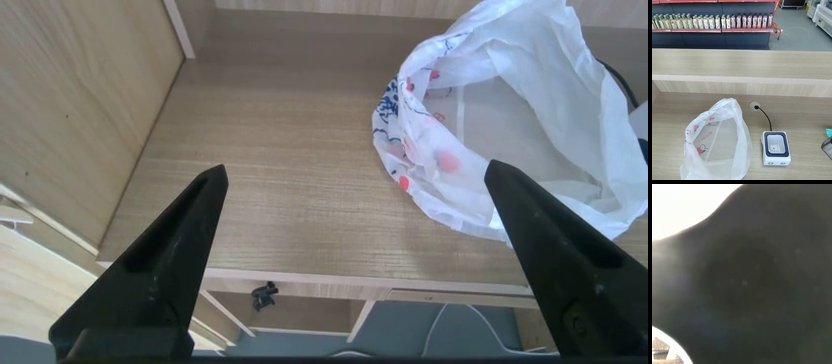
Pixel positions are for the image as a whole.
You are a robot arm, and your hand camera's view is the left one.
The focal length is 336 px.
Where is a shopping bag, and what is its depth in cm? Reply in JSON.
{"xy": [506, 131], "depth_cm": 42.0}
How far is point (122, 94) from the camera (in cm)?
35.1
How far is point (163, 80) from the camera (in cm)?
42.6
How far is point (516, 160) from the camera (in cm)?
39.8
